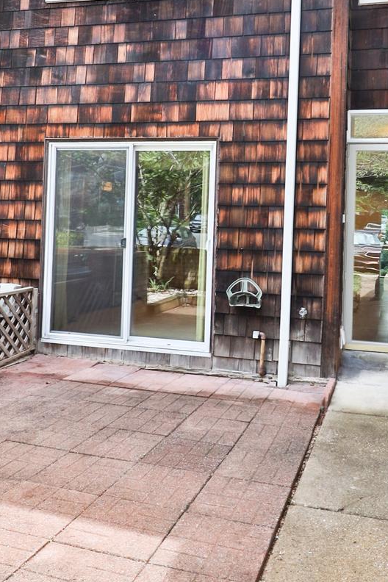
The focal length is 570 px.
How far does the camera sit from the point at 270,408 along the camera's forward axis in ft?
13.1

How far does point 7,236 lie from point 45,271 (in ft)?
1.64

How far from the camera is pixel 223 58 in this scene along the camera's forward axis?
448 centimetres

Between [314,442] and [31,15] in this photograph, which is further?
[31,15]

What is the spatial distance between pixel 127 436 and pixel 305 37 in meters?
3.14

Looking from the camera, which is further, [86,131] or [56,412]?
[86,131]

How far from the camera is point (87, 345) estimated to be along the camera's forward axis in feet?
17.3

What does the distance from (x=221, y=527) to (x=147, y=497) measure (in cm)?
42

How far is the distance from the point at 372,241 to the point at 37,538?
12.0 feet

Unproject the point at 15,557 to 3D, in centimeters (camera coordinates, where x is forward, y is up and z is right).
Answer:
(242, -100, -66)

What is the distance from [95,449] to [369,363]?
2.51m

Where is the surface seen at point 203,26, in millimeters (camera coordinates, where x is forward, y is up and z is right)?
(4523, 2202, 72)

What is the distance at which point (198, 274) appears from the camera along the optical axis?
4806 mm

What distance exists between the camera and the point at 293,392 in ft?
14.1

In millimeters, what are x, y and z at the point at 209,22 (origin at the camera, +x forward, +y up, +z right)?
(4499, 2224, 120)

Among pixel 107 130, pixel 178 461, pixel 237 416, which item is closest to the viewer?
pixel 178 461

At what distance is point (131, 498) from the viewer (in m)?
2.84

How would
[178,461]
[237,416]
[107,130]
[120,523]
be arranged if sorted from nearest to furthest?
[120,523] < [178,461] < [237,416] < [107,130]

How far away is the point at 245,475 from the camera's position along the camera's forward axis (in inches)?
120

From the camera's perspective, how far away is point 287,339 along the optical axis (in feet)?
14.6

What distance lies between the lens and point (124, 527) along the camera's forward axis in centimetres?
261

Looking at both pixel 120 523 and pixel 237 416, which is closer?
pixel 120 523

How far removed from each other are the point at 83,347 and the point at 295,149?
2.56m
